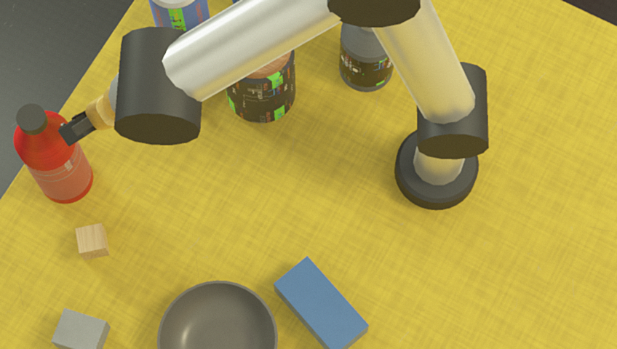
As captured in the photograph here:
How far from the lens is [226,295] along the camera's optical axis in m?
1.317

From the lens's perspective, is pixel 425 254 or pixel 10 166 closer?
pixel 425 254

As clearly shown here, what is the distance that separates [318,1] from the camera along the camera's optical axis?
0.922 metres

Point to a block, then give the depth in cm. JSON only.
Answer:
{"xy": [92, 241], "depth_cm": 132.5}

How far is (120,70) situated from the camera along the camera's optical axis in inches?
39.07

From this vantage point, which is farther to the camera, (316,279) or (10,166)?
(10,166)

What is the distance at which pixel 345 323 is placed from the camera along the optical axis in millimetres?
1288

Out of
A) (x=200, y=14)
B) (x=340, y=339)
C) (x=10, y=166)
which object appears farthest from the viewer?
(x=10, y=166)

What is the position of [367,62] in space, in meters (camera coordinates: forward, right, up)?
(1.340, 0.067, 0.126)

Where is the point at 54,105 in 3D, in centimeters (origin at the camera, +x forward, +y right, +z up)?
(226.4, -48.4, 13.1)

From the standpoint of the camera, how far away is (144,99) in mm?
963

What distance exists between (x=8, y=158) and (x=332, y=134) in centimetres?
101.9

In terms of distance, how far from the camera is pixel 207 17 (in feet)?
4.596

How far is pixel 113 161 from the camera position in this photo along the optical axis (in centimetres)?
138.9

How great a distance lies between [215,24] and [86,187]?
0.465 meters

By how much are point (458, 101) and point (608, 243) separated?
330mm

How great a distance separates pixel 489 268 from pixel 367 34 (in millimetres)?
298

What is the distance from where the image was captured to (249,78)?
128.9cm
